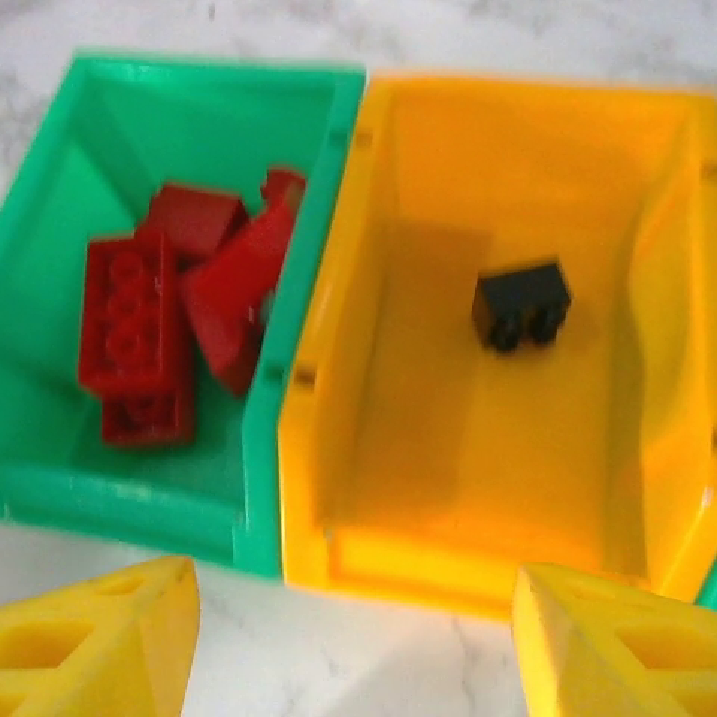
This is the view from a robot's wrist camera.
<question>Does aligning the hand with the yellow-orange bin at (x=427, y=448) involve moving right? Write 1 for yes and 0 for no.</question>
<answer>1</answer>
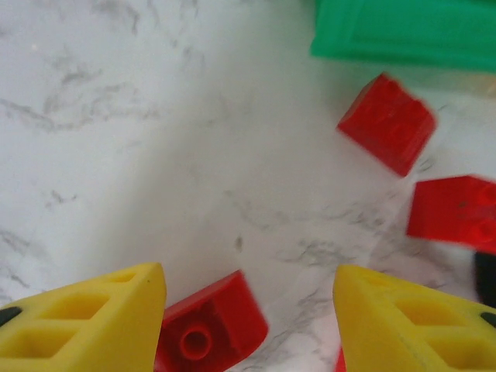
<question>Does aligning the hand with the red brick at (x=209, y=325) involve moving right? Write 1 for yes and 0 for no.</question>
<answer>0</answer>
